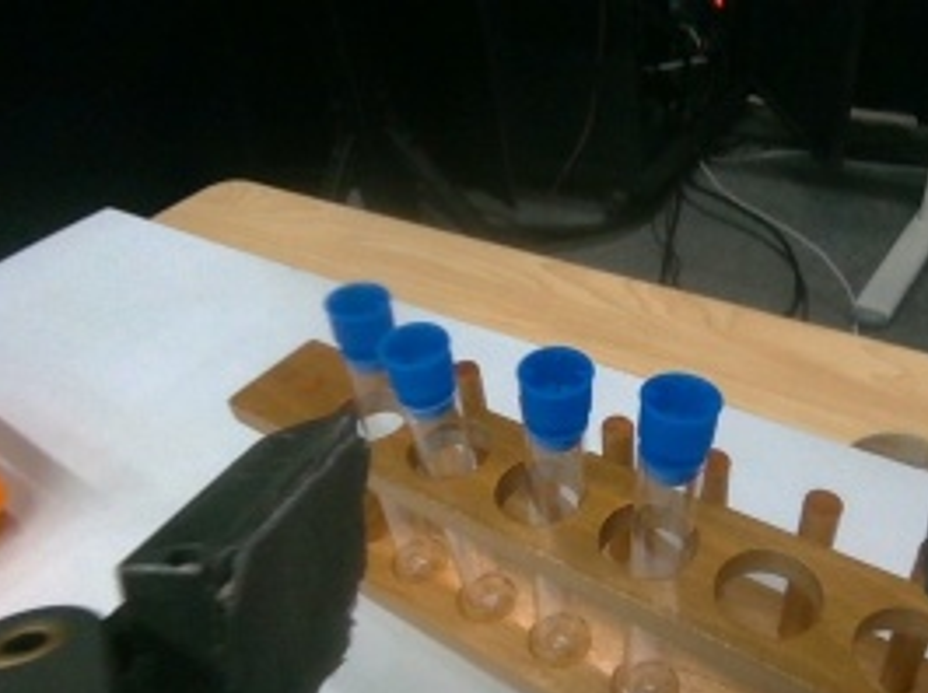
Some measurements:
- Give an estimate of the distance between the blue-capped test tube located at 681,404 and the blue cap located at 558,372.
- approximately 2.7 cm
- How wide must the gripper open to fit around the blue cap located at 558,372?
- approximately 1.5 cm
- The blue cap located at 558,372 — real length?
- approximately 2.2 cm
